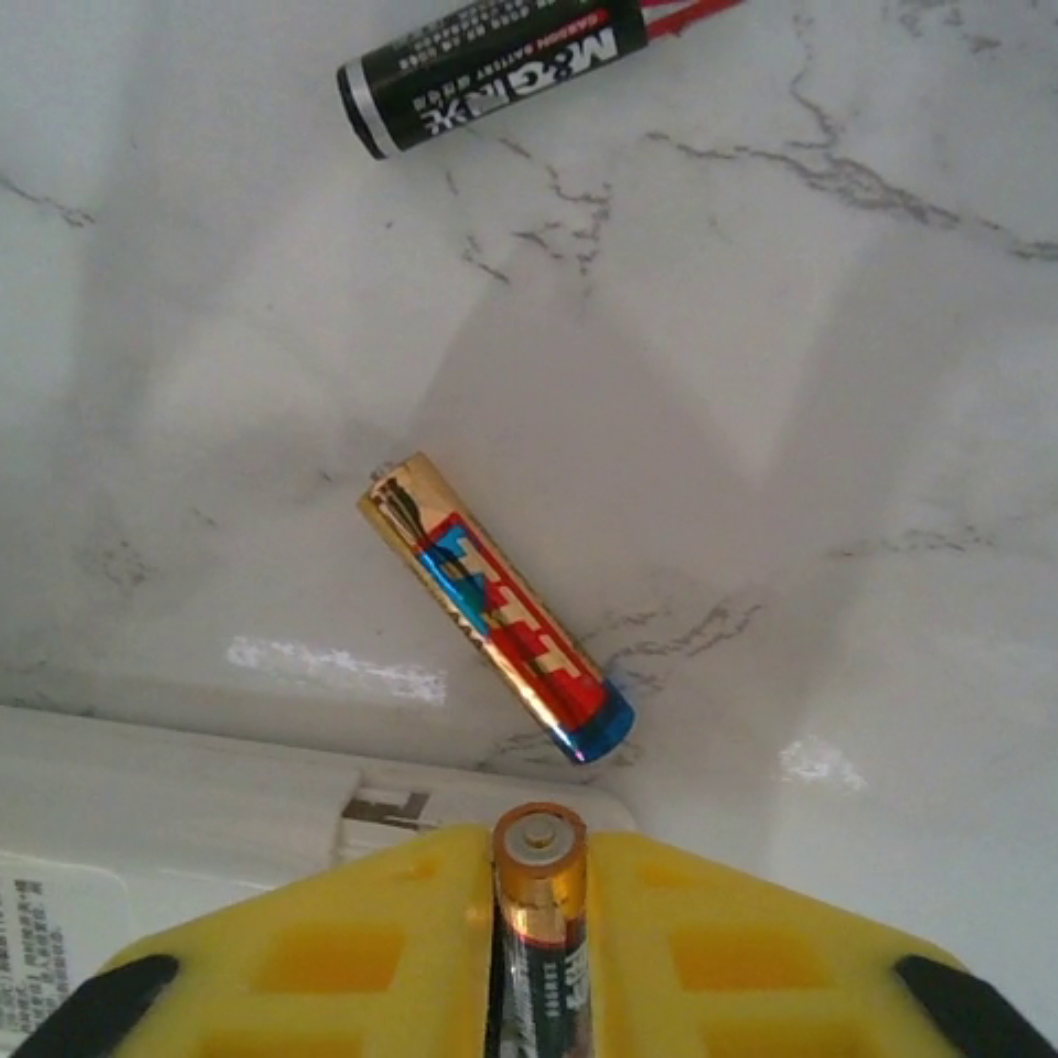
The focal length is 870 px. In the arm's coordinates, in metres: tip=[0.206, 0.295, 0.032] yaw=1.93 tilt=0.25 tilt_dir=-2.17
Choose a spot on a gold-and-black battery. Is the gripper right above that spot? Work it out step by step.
Gold-and-black battery: pixel (538, 904)
Going straight down, the gripper lands at: (540, 871)
Offset right in the picture ≈ 0.001 m
Offset up in the picture ≈ 0.002 m
Picture right, in the arm's axes = (cos(yaw), sin(yaw)) = (cos(1.93), sin(1.93)) = (-0.352, 0.936)
Picture up, in the arm's axes = (-sin(yaw), cos(yaw)) = (-0.936, -0.352)
Move = offset right × picture right + offset up × picture up = 0.001 × (-0.352, 0.936) + 0.002 × (-0.936, -0.352) = (-0.002, 0.000) m
Target = tip + move = (0.206, 0.295) + (-0.002, 0.000) = (0.204, 0.295) m
Distance to move = √((-0.002)² + 0.000²) = 0.002 m
Lined up (within 0.02 m)? 0.002 < 0.02, so yes
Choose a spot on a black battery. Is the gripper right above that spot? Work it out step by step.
Black battery: pixel (492, 67)
Going straight down, the gripper lands at: (540, 871)
Offset right in the picture ≈ -0.007 m
Offset up in the picture ≈ 0.083 m
Picture right, in the arm's axes = (cos(yaw), sin(yaw)) = (cos(1.93), sin(1.93)) = (-0.352, 0.936)
Picture up, in the arm's axes = (-sin(yaw), cos(yaw)) = (-0.936, -0.352)
Move = offset right × picture right + offset up × picture up = -0.007 × (-0.352, 0.936) + 0.083 × (-0.936, -0.352) = (-0.075, -0.036) m
Target = tip + move = (0.206, 0.295) + (-0.075, -0.036) = (0.131, 0.259) m
Distance to move = √((-0.075)² + (-0.036)²) = 0.083 m
Lined up (within 0.02 m)? 0.083 ≥ 0.02, so no
